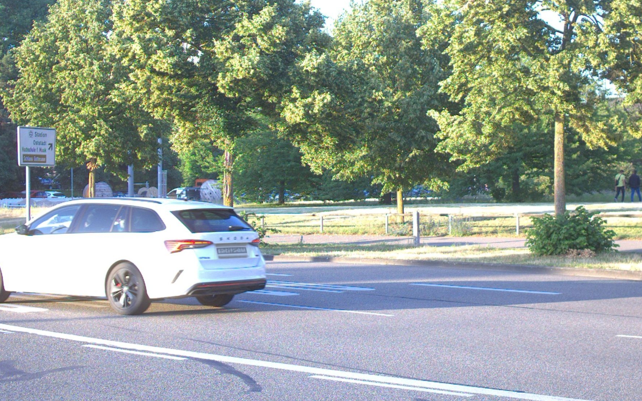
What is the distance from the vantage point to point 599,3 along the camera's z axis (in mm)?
25363

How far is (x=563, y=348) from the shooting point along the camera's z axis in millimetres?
12359

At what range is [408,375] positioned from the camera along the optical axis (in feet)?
34.6

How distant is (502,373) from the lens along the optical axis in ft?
35.0

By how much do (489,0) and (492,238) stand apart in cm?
1174

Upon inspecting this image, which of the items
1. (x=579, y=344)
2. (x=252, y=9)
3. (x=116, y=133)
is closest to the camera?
(x=579, y=344)

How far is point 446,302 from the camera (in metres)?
17.6

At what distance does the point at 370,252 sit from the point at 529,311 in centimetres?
1392

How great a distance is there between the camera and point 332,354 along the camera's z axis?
1167 cm

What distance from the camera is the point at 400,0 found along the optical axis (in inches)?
1555

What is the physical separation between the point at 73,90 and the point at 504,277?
28365 millimetres

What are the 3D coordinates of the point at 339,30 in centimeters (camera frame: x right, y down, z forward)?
(49, -461, 3378)

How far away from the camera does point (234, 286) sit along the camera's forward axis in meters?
14.5

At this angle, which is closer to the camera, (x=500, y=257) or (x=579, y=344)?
(x=579, y=344)

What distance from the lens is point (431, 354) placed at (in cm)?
1180

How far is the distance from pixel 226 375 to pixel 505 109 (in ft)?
56.0

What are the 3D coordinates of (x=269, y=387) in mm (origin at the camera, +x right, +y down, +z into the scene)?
(-405, 1464, 9752)

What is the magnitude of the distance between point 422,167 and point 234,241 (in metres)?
26.2

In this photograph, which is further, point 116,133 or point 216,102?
point 116,133

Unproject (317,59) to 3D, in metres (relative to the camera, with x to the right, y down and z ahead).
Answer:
(-0.08, -3.59, 31.78)

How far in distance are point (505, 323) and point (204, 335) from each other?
3.70 m

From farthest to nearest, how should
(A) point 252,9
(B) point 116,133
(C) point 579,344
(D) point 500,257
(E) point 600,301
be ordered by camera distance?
(B) point 116,133 > (A) point 252,9 > (D) point 500,257 > (E) point 600,301 > (C) point 579,344

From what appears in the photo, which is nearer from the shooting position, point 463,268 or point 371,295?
point 371,295
